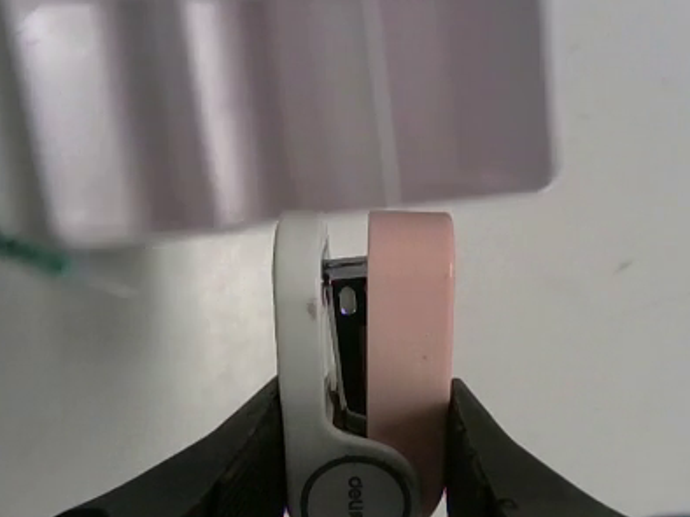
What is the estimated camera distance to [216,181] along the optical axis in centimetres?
30.4

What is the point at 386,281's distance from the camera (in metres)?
0.124

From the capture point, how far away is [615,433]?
15.64 inches

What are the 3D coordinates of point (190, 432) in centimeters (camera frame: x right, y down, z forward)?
(-7.0, 7.9, 31.1)

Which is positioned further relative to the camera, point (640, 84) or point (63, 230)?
point (640, 84)

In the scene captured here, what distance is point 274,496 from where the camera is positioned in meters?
0.114

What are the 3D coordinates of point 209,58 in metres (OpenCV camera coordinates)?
(-0.056, -0.083, 0.301)

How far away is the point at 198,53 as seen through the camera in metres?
0.300

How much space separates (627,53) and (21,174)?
314 millimetres

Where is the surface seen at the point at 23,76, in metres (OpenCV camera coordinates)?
(-0.124, -0.070, 0.282)

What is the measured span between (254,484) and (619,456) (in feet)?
1.180

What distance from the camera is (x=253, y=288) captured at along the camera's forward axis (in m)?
0.317

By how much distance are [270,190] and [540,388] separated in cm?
18.8

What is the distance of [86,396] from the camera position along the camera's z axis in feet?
0.968

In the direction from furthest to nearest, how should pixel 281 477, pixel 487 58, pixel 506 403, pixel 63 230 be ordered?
pixel 506 403 → pixel 63 230 → pixel 487 58 → pixel 281 477

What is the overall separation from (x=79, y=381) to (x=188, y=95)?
0.420ft

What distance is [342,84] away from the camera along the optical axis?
23.5 cm

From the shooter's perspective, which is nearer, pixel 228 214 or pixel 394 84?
pixel 394 84

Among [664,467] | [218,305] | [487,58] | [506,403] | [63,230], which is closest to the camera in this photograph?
[487,58]

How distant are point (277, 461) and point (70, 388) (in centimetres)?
20.4

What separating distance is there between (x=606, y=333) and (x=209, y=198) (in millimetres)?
239

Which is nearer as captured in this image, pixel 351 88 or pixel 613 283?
pixel 351 88

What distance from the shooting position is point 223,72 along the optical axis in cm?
30.3
